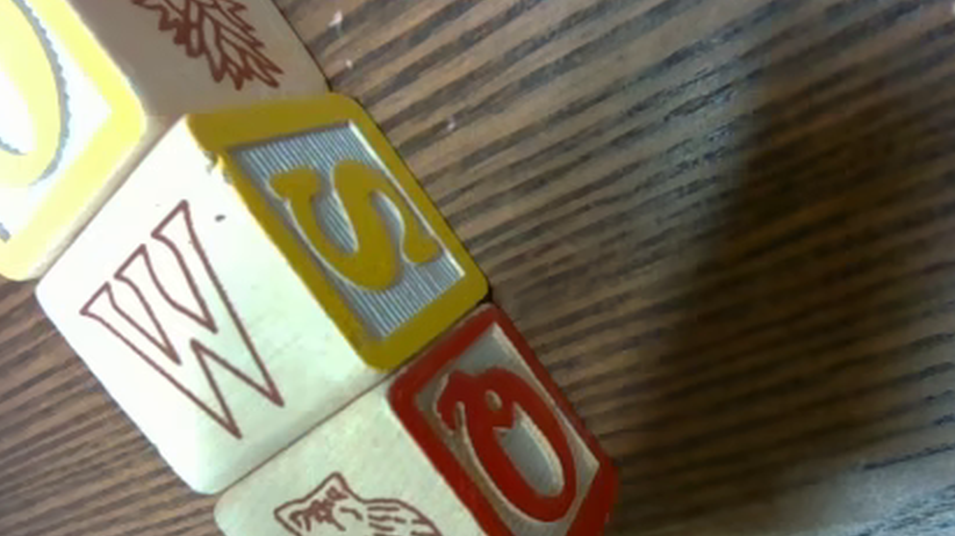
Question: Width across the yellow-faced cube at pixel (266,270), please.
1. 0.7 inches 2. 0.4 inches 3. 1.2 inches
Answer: 3

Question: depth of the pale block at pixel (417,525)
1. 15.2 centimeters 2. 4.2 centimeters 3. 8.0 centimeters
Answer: 3

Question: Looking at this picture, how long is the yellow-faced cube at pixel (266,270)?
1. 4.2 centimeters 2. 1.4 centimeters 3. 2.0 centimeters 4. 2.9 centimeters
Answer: 1

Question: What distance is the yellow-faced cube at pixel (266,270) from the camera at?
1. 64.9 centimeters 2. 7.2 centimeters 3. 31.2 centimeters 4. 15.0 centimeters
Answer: 2

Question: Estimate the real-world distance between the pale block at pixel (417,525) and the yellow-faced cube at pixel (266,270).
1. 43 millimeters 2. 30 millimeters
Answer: 2

